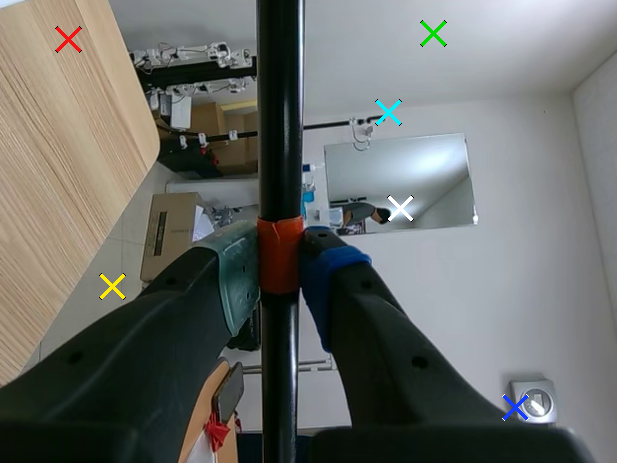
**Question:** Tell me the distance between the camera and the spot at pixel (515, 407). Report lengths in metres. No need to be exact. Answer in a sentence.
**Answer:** Relative to the camera, the spot at pixel (515, 407) sits at a depth of 2.3 meters.

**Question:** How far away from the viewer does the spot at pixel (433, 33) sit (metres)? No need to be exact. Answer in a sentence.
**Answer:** In this image, the depth of the spot at pixel (433, 33) is roughly 1.8 meters.

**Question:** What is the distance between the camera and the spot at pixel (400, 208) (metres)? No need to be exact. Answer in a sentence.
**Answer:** The camera's distance to the spot at pixel (400, 208) comes out to 2.5 meters.

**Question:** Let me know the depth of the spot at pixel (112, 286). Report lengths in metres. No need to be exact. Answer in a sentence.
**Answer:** The z-distance from the camera to the spot at pixel (112, 286) is 1.6 meters.

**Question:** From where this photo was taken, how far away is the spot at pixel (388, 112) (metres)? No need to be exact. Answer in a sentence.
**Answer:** The camera's distance to the spot at pixel (388, 112) comes out to 2.5 meters.

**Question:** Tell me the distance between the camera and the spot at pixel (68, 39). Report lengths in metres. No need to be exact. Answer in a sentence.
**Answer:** The z-distance from the camera to the spot at pixel (68, 39) is 0.4 meters.

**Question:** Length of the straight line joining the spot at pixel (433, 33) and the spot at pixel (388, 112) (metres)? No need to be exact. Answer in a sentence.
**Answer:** A string stretched from the spot at pixel (433, 33) to the spot at pixel (388, 112) would measure 0.8 meters.

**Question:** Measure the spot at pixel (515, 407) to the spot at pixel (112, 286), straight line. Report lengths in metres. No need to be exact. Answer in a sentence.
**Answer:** The direct distance between the spot at pixel (515, 407) and the spot at pixel (112, 286) works out to 2.4 meters.

